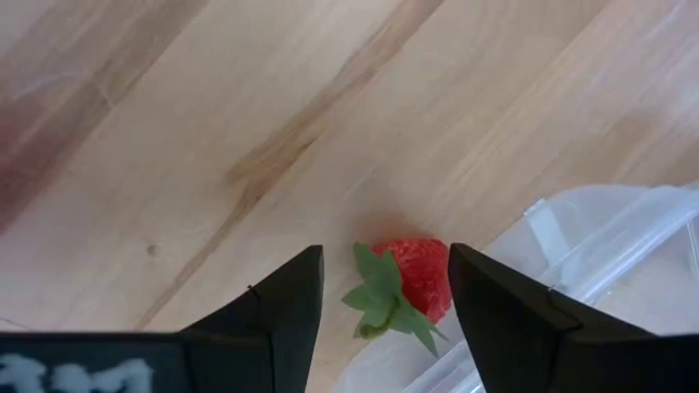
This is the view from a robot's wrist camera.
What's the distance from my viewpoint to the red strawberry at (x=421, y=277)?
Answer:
13.1 cm
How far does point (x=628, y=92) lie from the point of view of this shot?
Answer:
14.8 cm
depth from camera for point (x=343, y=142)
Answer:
11.8 cm
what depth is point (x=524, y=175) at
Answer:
14.7 cm
